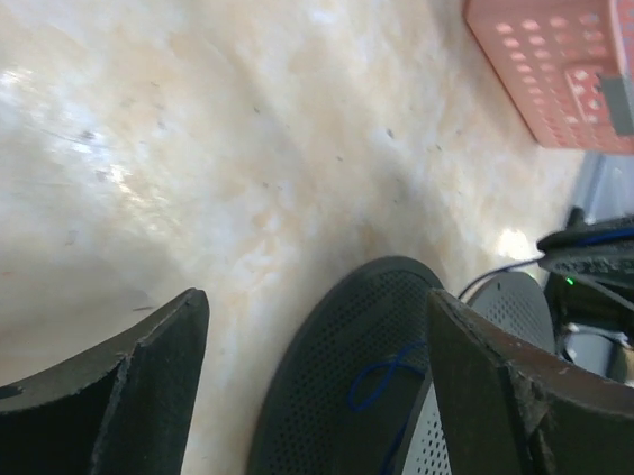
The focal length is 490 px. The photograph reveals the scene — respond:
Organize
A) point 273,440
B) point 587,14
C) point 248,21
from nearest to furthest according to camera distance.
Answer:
point 248,21, point 273,440, point 587,14

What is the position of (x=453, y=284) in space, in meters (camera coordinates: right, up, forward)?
(0.094, -0.033, 0.335)

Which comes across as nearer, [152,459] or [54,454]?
[54,454]

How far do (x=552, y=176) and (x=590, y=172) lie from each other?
0.162 metres

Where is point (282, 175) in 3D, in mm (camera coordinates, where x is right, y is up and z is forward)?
(-14, 25, 196)

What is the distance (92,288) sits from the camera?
0.141 m

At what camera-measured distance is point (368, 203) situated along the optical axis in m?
0.245

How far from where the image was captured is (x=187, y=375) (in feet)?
0.409

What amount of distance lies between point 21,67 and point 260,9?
0.289ft

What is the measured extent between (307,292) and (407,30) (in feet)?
0.488

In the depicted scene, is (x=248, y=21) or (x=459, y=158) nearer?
(x=248, y=21)

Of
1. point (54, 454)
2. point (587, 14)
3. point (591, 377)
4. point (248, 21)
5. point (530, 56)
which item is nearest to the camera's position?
point (54, 454)

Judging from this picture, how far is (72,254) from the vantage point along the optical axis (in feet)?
0.446

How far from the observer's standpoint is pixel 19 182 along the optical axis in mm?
123

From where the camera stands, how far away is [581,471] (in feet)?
0.202

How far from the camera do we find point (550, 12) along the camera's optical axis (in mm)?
270

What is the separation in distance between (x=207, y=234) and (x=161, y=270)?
0.021 meters

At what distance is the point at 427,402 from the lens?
6.56 inches

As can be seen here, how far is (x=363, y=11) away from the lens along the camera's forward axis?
0.739 ft

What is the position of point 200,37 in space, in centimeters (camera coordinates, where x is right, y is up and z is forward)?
(-3.8, 6.6, 16.0)

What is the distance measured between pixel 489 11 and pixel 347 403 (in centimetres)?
24.0

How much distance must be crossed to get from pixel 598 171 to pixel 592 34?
1.378 feet

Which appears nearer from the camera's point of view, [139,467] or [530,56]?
[139,467]
